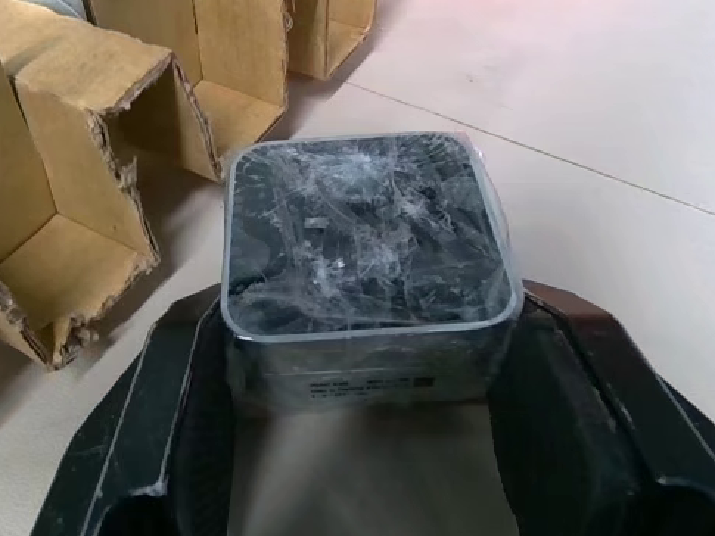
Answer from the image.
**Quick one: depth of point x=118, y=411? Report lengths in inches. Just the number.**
2.6

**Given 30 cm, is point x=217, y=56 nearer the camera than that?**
yes

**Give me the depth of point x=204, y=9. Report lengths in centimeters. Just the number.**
11.6

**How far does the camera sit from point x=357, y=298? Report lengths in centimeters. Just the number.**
8.0

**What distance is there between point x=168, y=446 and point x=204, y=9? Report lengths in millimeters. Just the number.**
92

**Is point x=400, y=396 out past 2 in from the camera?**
yes

